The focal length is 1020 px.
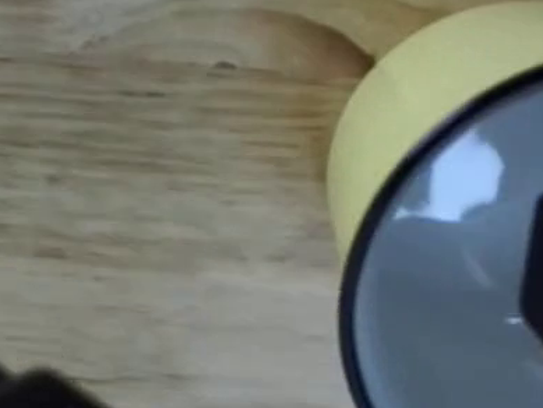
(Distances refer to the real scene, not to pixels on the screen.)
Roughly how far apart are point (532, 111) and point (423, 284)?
0.055 meters

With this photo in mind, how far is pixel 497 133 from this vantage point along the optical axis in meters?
0.262

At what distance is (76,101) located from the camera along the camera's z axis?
0.260 m

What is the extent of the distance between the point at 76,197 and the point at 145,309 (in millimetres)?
36

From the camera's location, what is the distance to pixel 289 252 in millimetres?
276

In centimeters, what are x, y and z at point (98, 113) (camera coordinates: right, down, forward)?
(-4.5, -2.3, 26.2)

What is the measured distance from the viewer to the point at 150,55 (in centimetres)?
25.7

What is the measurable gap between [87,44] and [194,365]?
9.3cm

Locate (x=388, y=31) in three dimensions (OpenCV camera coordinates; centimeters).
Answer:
(2.8, -4.2, 25.8)

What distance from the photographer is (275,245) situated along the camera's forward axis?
0.276 meters

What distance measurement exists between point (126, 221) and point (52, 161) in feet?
0.083

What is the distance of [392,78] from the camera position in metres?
0.232

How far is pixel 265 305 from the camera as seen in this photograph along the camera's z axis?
28.1 centimetres

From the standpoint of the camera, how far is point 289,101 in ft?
0.862

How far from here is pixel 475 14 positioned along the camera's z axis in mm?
246

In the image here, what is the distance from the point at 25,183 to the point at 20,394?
0.178m

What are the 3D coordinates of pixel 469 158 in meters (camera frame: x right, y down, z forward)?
(0.047, -0.012, 0.264)
